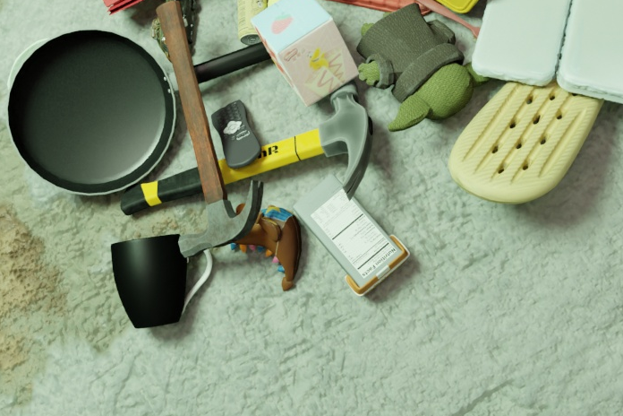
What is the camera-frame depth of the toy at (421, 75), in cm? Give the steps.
Edges: (388, 13), (446, 118)
Physical size across the line of sight: about 14.1 cm
Apparent size = sqrt((446 - 388)^2 + (118 - 13)^2) = 120 px
Focal length: about 820 px
Depth = focal length * physical size / apparent size = 820 * 14.1 / 120 = 96.3 cm
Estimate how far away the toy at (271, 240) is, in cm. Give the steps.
Edges: (237, 239), (294, 285)
Physical size across the line of sight: about 8.7 cm
Apparent size = sqrt((294 - 237)^2 + (285 - 239)^2) = 73 px
Depth = focal length * physical size / apparent size = 820 * 8.7 / 73 = 97.7 cm
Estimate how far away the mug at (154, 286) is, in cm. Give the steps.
Edges: (112, 272), (211, 272)
Physical size across the line of sight: about 11.6 cm
Apparent size = 211 - 112 = 99 px
Depth = focal length * physical size / apparent size = 820 * 11.6 / 99 = 96.1 cm
